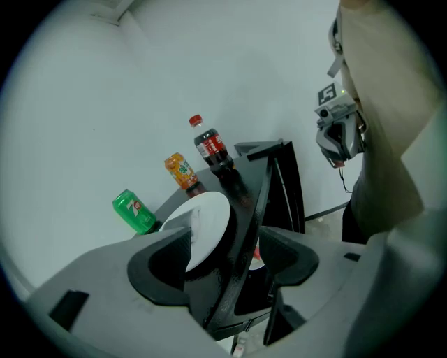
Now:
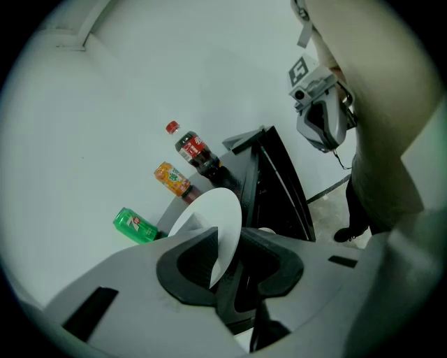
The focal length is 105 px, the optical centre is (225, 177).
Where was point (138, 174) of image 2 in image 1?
[146, 159]
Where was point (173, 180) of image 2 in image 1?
[182, 172]
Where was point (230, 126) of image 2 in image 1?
[245, 131]
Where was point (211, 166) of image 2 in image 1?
[225, 167]
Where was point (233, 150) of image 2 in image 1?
[248, 156]
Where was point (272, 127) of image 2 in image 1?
[290, 142]
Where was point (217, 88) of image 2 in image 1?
[241, 92]
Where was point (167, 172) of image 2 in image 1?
[178, 163]
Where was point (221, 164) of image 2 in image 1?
[234, 167]
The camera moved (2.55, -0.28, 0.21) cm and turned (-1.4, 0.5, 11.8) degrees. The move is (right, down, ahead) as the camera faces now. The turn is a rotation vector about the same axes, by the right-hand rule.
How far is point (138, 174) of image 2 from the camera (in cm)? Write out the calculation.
Match in image 1: (146, 159)
Lens distortion: too large to triangulate
Depth by eye ≈ 39.6 cm
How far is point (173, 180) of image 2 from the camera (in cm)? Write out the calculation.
Match in image 1: (182, 172)
Lens distortion: small
Corrected for the turn = (182, 172) rotated by (1.4, -0.5, -11.8) degrees = (181, 178)
Shift in x = 181 − 173 = 8 px, too small to triangulate
Depth by eye ≈ 29.8 cm
